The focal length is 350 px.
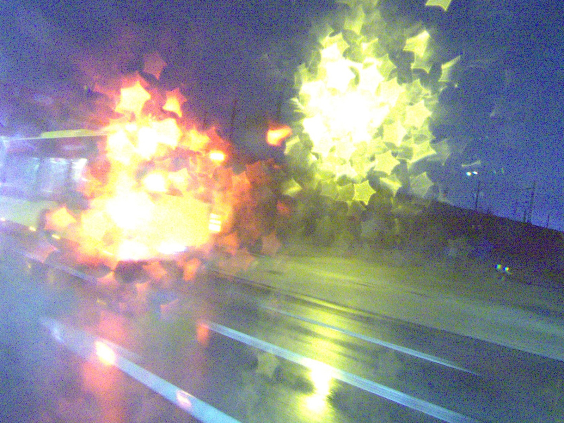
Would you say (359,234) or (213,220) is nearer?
(213,220)

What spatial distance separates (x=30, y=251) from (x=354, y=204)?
32566mm

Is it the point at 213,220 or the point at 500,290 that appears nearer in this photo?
the point at 213,220

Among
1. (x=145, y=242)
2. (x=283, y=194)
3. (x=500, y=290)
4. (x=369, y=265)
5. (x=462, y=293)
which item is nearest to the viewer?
(x=145, y=242)

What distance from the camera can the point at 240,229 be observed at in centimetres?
2180

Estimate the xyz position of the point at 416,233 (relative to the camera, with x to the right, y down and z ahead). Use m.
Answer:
(14.27, 2.24, 37.01)

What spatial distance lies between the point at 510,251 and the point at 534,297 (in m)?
40.2

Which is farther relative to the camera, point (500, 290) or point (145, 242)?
point (500, 290)

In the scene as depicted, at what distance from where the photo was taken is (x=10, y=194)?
10048 mm

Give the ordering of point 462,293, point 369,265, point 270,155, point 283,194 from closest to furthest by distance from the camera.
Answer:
point 462,293, point 369,265, point 283,194, point 270,155

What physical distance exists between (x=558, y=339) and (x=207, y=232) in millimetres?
7406

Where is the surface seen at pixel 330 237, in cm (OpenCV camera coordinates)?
(350, 183, 2513)

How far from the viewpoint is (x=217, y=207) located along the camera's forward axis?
8169mm

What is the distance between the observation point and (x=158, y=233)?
271 inches

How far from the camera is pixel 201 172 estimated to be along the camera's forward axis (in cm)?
765

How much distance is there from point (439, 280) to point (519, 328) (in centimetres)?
629

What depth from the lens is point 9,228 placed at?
9825 millimetres

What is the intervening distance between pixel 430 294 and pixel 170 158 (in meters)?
7.97

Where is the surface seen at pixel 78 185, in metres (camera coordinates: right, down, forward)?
(-4.66, -0.56, 7.95)

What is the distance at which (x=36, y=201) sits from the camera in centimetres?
891

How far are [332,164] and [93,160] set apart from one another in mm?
19192

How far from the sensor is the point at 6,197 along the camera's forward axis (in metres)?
10.5

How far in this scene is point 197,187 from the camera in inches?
300
